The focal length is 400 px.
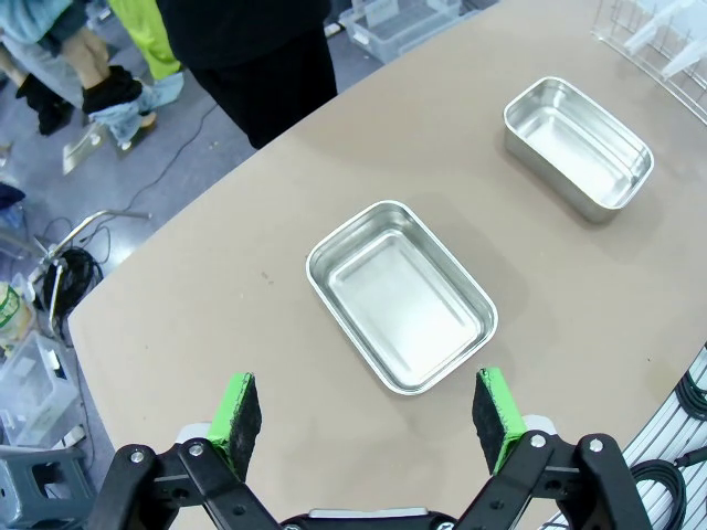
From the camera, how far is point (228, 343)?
1.504 ft

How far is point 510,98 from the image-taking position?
0.500 meters

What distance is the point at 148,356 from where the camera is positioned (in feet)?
1.555

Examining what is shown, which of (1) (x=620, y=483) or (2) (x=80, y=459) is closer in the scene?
(1) (x=620, y=483)

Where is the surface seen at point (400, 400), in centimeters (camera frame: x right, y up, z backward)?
(5.0, -13.5, -40.1)

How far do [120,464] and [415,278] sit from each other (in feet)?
1.265

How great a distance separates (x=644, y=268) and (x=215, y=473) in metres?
0.493

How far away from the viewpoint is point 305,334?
445 millimetres

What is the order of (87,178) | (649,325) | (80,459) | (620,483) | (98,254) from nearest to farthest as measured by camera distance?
1. (620,483)
2. (649,325)
3. (80,459)
4. (98,254)
5. (87,178)

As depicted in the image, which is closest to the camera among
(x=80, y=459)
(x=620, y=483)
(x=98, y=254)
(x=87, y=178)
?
(x=620, y=483)

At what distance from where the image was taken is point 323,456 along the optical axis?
0.396 m

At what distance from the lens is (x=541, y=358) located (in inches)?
15.23

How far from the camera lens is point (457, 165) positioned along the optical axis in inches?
18.86

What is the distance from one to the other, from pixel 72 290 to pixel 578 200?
6.704 ft

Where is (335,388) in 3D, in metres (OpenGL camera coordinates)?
(-0.019, -0.127, -0.418)

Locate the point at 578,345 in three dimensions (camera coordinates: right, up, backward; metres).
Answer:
(0.244, -0.081, -0.382)

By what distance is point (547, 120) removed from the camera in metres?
0.478

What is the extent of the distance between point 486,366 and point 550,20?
0.596m

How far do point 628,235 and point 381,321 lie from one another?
1.052 feet

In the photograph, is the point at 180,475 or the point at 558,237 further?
the point at 558,237

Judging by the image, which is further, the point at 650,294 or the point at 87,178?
the point at 87,178

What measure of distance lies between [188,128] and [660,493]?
2.209 metres

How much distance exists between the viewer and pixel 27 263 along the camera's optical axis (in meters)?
1.712
